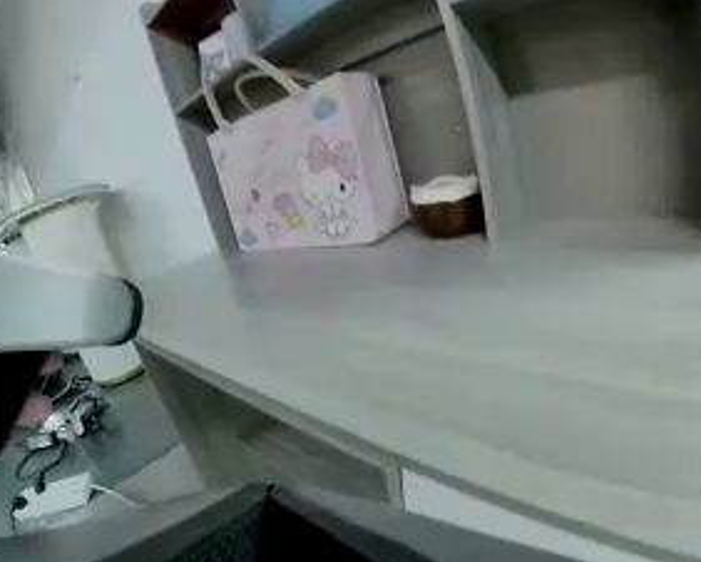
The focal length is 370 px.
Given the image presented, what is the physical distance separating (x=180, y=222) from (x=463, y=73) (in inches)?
39.56

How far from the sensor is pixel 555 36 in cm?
40.3

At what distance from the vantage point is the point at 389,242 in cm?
54.8

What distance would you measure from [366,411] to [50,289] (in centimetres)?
16.5

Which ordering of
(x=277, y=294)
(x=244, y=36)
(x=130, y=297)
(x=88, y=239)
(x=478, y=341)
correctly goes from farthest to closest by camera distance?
(x=88, y=239)
(x=244, y=36)
(x=277, y=294)
(x=478, y=341)
(x=130, y=297)

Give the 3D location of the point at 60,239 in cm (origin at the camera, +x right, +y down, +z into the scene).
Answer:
(-103.8, -16.4, 111.0)

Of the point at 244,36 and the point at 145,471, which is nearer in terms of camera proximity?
the point at 244,36

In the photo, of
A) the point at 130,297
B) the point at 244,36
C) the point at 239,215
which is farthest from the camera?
the point at 239,215

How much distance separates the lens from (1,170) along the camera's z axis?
3475 mm

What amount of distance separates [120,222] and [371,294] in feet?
5.13

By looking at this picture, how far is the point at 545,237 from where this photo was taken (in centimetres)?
42.1

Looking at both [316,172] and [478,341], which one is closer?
[478,341]

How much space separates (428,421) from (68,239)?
4.728 ft

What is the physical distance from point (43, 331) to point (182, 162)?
105.8cm

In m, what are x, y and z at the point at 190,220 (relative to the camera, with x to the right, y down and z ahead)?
(-0.490, -0.195, 1.086)

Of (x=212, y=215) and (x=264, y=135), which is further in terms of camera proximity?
(x=212, y=215)

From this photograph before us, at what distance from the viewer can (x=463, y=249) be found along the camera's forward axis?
17.40 inches

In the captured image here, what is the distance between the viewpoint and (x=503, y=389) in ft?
0.66

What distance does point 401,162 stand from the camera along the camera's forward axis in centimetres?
60.8

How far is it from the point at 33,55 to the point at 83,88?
3.148 ft

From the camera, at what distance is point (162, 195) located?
44.92 inches

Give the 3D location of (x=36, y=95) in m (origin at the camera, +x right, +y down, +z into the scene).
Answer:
(-1.965, -1.259, 1.777)

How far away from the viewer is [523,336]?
244 millimetres
